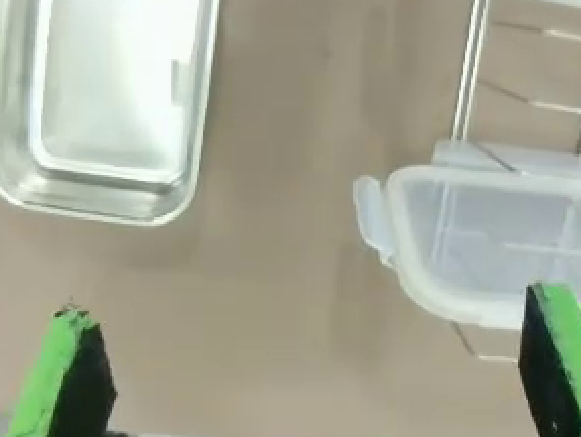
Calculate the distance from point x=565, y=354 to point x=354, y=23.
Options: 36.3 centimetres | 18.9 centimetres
36.3 centimetres

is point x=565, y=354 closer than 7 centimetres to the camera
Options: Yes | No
No

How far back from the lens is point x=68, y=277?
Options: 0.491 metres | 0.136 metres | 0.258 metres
0.491 metres

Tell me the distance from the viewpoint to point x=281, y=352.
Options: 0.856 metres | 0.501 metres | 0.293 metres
0.501 metres

